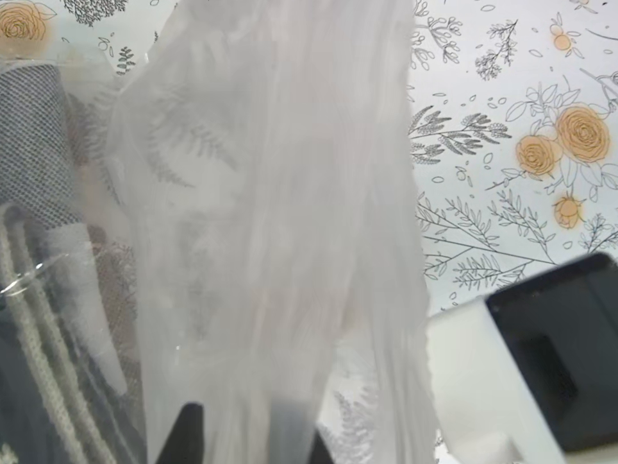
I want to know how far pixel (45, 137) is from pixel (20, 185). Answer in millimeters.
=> 24 millimeters
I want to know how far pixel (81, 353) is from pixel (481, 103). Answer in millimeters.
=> 285 millimeters
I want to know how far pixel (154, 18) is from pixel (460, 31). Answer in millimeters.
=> 216 millimeters
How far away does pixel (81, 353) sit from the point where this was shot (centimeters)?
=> 15.5 centimeters
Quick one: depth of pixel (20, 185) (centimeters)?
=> 16.6 centimeters
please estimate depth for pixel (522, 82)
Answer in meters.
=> 0.324 meters
